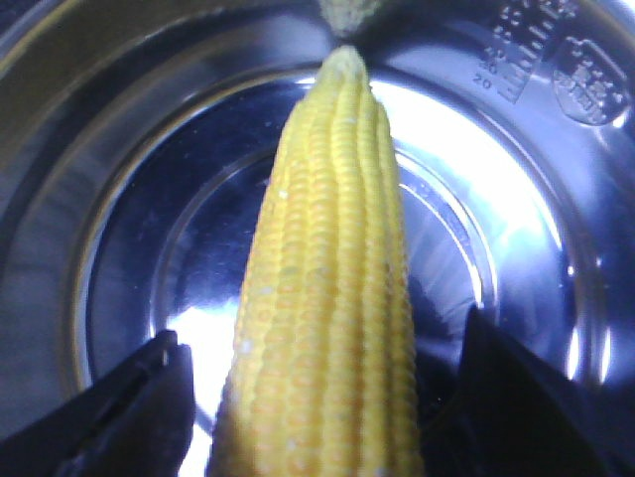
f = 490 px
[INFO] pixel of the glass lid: not in frame
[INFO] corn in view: yes
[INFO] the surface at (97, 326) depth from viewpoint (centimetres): 17.8
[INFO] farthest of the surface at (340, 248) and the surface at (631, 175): surface at (631, 175)
